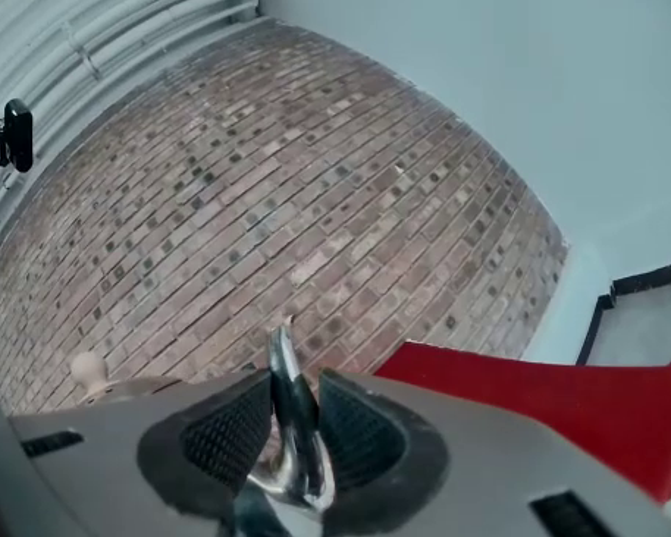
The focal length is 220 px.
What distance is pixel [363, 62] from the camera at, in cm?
88.4 cm from the camera.
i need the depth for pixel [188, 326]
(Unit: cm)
I'd estimate 53.5 cm.
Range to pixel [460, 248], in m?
Around 0.714 m.
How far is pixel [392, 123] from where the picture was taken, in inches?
Looks like 31.3 in.
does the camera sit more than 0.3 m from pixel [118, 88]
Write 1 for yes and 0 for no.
1
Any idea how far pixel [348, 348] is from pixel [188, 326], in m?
It's about 0.461 m.
